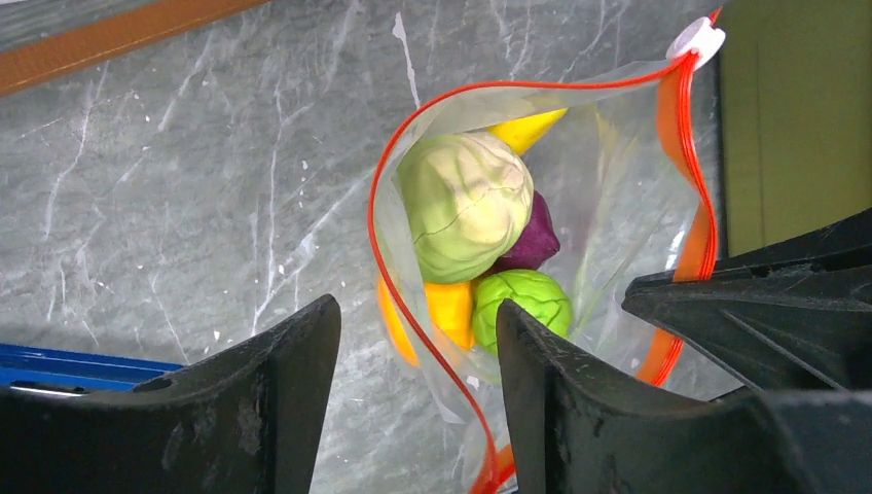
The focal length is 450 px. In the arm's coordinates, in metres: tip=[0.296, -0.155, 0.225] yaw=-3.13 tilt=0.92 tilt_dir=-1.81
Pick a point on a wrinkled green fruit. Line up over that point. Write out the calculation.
Wrinkled green fruit: pixel (464, 175)
Where the gripper would land: (345, 268)
Error right in the picture ≈ 0.046 m
Error up in the picture ≈ 0.056 m
Picture right, in the arm's axes = (cos(yaw), sin(yaw)) = (cos(-3.13), sin(-3.13)) = (-1.000, -0.012)
Picture up, in the arm's axes = (-sin(yaw), cos(yaw)) = (0.012, -1.000)
Move = error right · picture right + error up · picture up = 0.046 · (-1.000, -0.012) + 0.056 · (0.012, -1.000) = (-0.045, -0.057) m
Goal = tip + move = (0.296, -0.155) + (-0.045, -0.057) = (0.251, -0.212) m
Distance to move = √((-0.045)² + (-0.057)²) = 0.073 m
Already lined up (within 0.02 m)? 0.073 ≥ 0.02, so no
